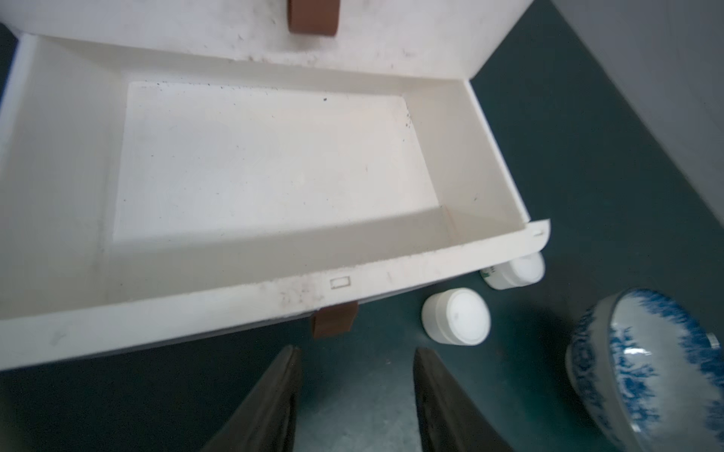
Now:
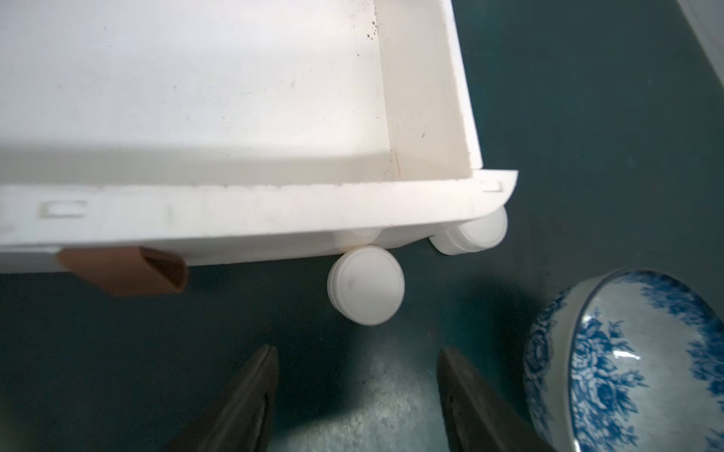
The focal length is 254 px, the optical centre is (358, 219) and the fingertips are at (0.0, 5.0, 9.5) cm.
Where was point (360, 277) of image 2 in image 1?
[462, 310]
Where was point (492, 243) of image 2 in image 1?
[538, 277]
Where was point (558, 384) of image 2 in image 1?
[606, 375]
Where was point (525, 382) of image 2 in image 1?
[577, 380]
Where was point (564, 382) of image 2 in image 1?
[609, 373]
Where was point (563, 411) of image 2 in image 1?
[614, 395]
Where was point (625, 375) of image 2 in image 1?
[640, 369]
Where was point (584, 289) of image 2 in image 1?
[605, 304]
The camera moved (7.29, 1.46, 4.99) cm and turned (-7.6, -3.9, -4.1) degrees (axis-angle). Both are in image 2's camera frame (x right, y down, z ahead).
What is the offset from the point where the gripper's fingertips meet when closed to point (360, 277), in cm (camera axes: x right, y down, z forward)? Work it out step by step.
In image 1: (462, 310)
Lens distortion: small
Corrected for the turn = (462, 310) rotated by (7.6, 3.9, 4.1) degrees = (473, 283)
Shift in x = 473 - 360 = 113 px
Pixels from centre = 473 - 358 = 115 px
Depth = (focal length × move right - pixels from centre × move ahead) / shift = (254 × 7.29 - 115 × 4.99) / 113 = (1851.66 - 573.85) / 113 = 1277.81 / 113 = 11.3 cm
Right of the camera ≈ 0.1 cm
Down from the camera ≈ 2.4 cm
From the fingertips = (right, down, depth) - fingertips = (0.1, 2.4, 11.3) - (0.0, 5.0, 9.5) = (0.1, -2.6, 1.8) cm
If I closed now, would that point be between the fingertips? no
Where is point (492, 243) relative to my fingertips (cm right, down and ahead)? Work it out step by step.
In image 1: (538, 277)
Lens distortion: small
Corrected for the turn = (538, 277) rotated by (7.6, 3.9, 4.1) degrees = (557, 258)
Shift in x = 557 - 492 = 65 px
Pixels from centre = 557 - 358 = 199 px
Depth = (focal length × move right - pixels from centre × move ahead) / shift = (254 × 7.29 - 199 × 4.99) / 65 = (1851.66 - 993.01) / 65 = 858.65 / 65 = 13.2 cm
Right of the camera = (x - centre x) × depth / focal length = (492 - 358) × 13.2 / 254 = 7.0 cm
Down from the camera = (y - centre y) × depth / focal length = (243 - 219) × 13.2 / 254 = 1.2 cm
From the fingertips = (right, down, depth) - fingertips = (7.0, 1.2, 13.2) - (0.0, 5.0, 9.5) = (7.0, -3.8, 3.7) cm
If I closed now, would that point be between the fingertips? no
